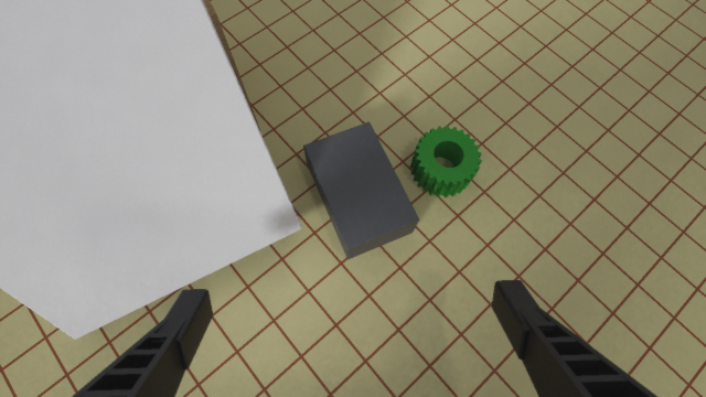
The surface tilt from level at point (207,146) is 62 deg.
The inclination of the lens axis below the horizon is 69 deg.
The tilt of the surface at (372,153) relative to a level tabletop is 0 deg.
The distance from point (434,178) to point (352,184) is 3.7cm.
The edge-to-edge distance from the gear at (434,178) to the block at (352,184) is 1.2cm.
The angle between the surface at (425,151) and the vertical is 89 deg.
